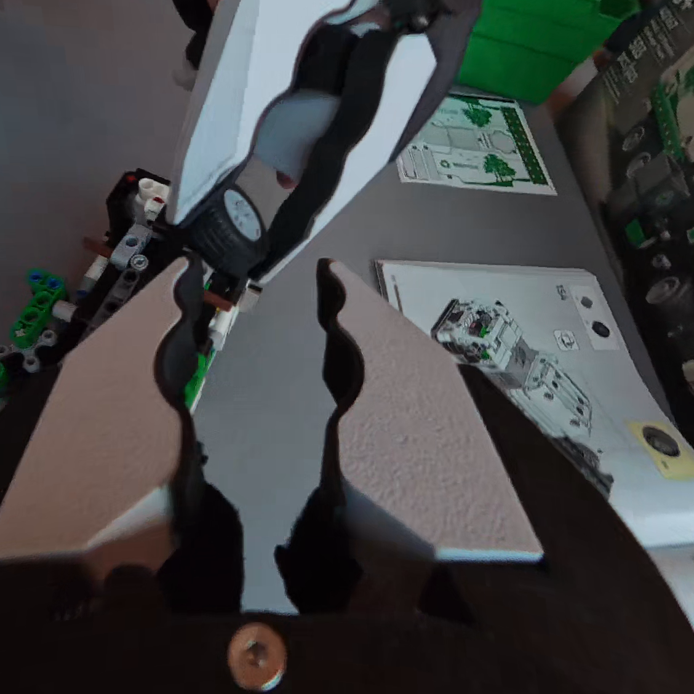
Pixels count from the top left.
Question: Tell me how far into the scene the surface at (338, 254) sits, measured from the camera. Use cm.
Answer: 34.7 cm

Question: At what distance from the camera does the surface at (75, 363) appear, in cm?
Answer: 8.7 cm

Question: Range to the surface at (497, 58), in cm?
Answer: 45.1 cm

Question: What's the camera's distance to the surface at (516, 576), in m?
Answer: 0.067 m

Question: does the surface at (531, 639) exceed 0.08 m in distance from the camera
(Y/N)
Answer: N

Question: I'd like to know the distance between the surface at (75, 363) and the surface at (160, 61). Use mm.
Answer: 382 mm

